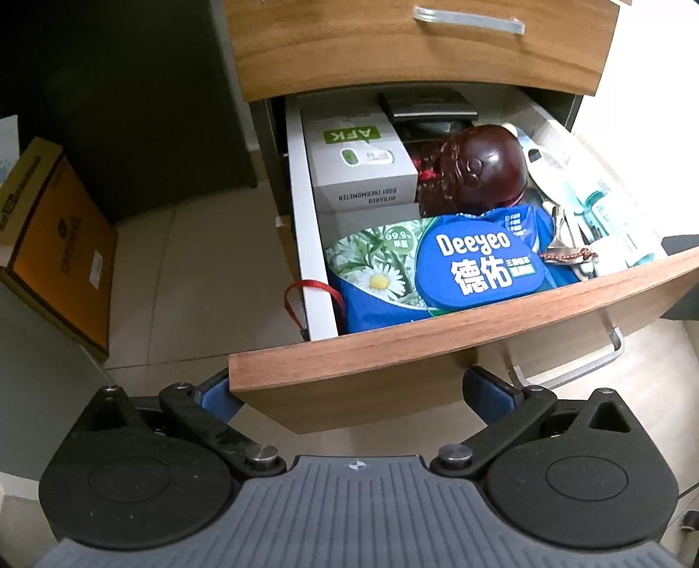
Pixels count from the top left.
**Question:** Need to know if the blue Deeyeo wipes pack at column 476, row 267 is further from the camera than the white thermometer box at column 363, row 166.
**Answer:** no

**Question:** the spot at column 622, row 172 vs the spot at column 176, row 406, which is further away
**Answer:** the spot at column 622, row 172

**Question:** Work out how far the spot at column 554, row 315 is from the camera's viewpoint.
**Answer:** roughly 11.6 cm

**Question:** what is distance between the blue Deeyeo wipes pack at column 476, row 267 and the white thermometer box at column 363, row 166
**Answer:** roughly 12.6 cm

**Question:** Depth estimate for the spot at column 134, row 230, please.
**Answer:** roughly 68.2 cm

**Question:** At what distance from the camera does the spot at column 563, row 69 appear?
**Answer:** roughly 23.5 cm

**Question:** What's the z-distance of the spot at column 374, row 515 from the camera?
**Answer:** roughly 4.6 cm

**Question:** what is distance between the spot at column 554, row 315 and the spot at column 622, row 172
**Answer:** roughly 88.1 cm

